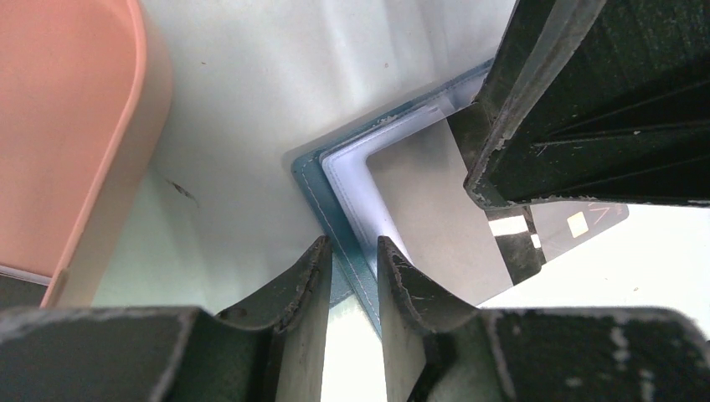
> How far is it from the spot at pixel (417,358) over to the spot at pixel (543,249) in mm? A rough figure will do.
143 millimeters
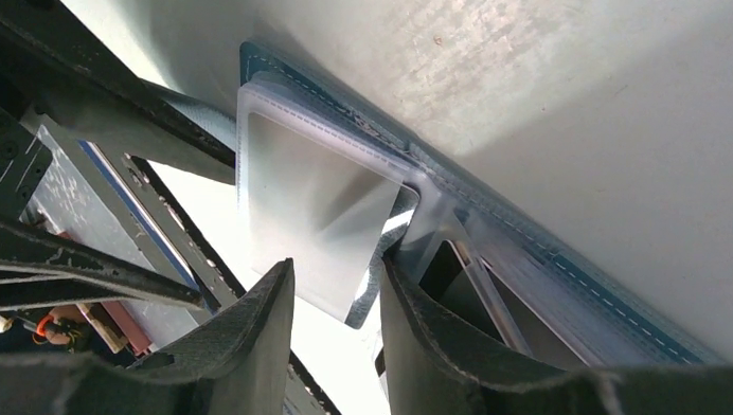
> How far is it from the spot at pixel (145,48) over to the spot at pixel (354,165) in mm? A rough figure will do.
116 millimeters
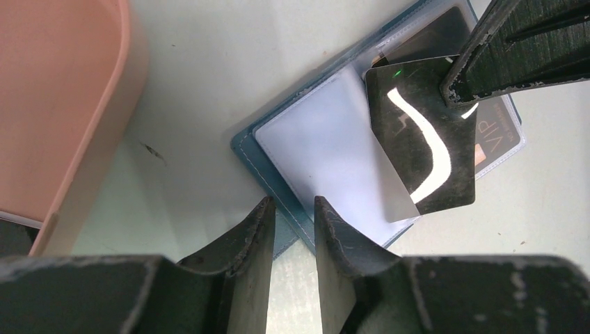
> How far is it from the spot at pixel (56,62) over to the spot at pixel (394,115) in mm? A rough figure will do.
150 millimeters
